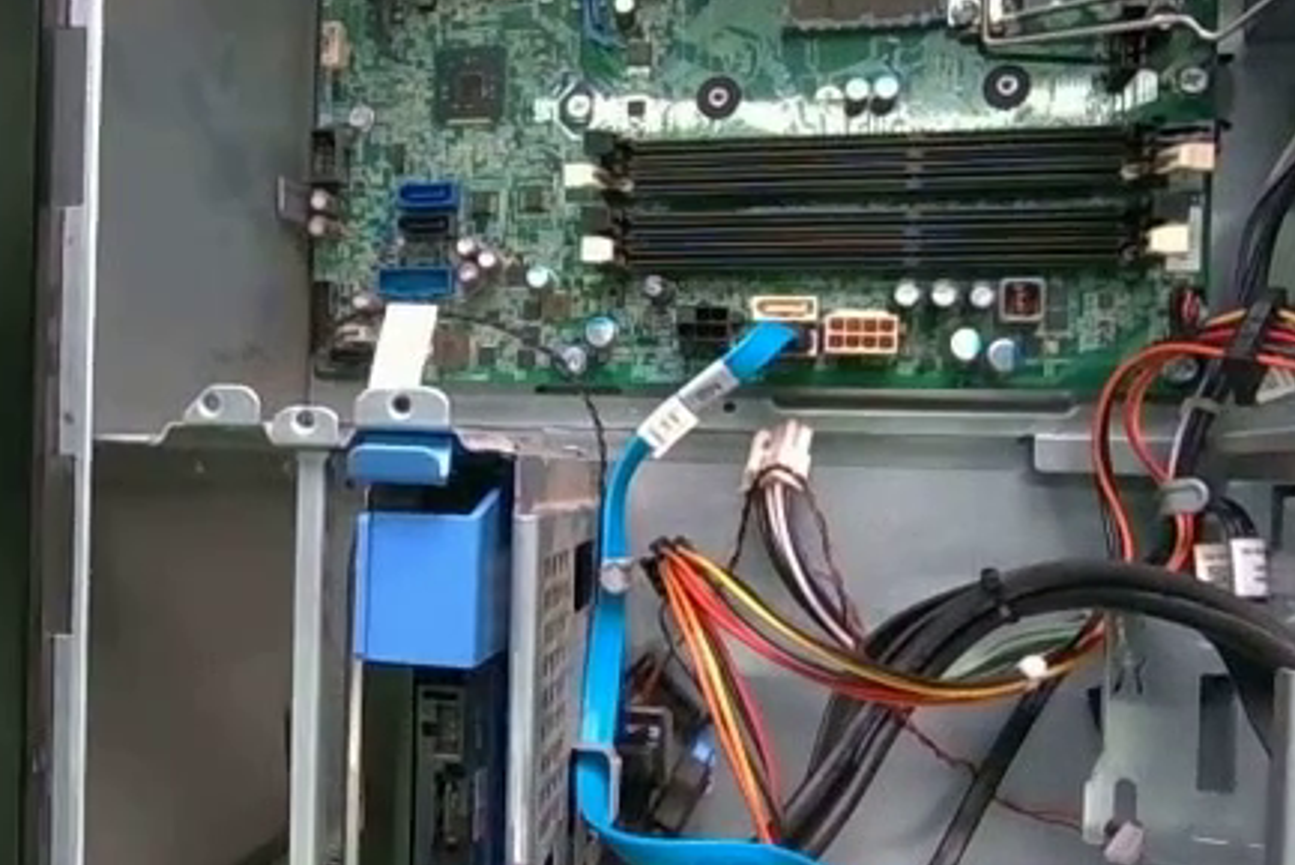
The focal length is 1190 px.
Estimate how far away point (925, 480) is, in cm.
32.5
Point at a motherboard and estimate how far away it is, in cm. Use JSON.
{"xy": [716, 40], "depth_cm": 32.8}
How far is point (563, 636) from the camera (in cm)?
24.1
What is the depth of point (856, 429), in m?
0.328
